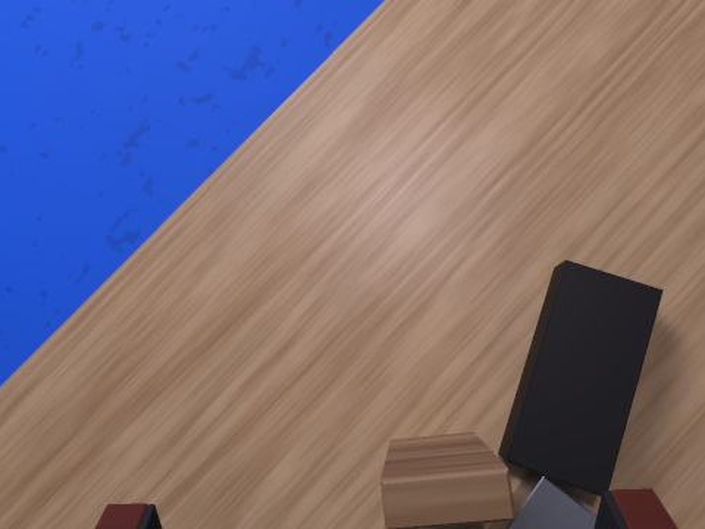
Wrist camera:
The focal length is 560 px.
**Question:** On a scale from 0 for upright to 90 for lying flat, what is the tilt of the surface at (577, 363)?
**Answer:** About 90°

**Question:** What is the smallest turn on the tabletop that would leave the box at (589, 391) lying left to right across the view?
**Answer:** About 71°

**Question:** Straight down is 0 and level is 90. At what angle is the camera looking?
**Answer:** About 12°

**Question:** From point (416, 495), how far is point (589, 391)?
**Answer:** About 8.5 cm

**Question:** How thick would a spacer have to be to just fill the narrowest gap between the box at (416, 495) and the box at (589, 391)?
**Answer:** About 0.8 cm

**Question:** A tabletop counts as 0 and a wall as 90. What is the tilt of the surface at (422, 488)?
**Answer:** About 1°

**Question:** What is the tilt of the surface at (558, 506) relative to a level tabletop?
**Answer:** About 0°

